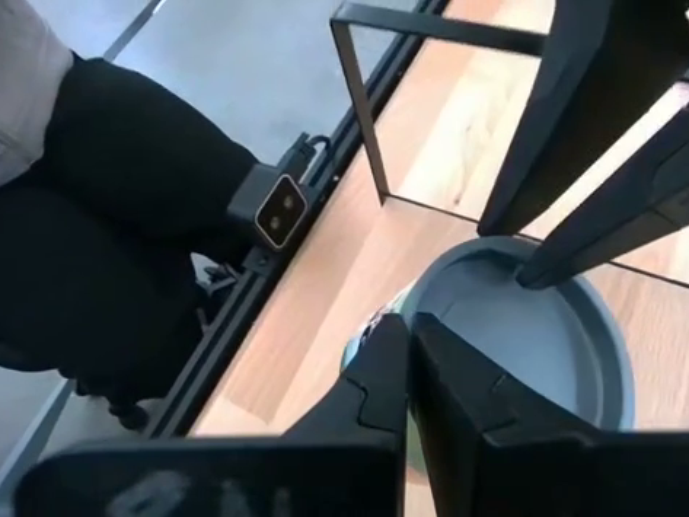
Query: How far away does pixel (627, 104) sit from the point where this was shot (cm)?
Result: ~11.3 cm
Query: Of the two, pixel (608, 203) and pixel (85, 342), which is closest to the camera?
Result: pixel (608, 203)
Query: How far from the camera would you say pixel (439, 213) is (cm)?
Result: ~29.0 cm
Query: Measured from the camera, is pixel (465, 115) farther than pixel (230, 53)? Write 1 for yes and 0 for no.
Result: 0
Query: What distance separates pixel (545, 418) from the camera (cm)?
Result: ~5.9 cm
